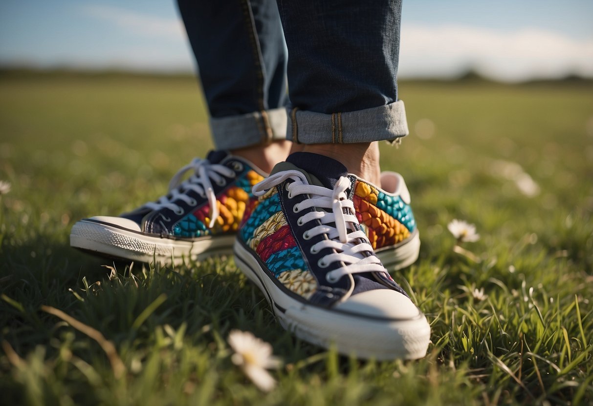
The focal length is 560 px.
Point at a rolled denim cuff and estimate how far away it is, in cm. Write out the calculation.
Pixel: (348, 125)
Edges: (287, 130), (406, 121)
Size in pixels = sqrt((406 - 287)^2 + (130 - 121)^2) = 119 px
True size ≈ 13.2 cm
Distance = focal length * true size / size in pixels = 560 * 13.2 / 119 = 62.1 cm
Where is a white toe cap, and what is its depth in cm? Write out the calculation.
Pixel: (381, 305)
Edges: (336, 305), (417, 308)
Size in pixels = sqrt((417 - 336)^2 + (308 - 305)^2) = 81 px
True size ≈ 7.5 cm
Distance = focal length * true size / size in pixels = 560 * 7.5 / 81 = 51.9 cm
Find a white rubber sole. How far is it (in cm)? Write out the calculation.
Pixel: (339, 322)
Edges: (235, 262), (424, 355)
Size in pixels = sqrt((424 - 235)^2 + (355 - 262)^2) = 211 px
True size ≈ 18.9 cm
Distance = focal length * true size / size in pixels = 560 * 18.9 / 211 = 50.2 cm
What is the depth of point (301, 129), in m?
0.64
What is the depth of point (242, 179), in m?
0.75
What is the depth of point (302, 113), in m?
0.63
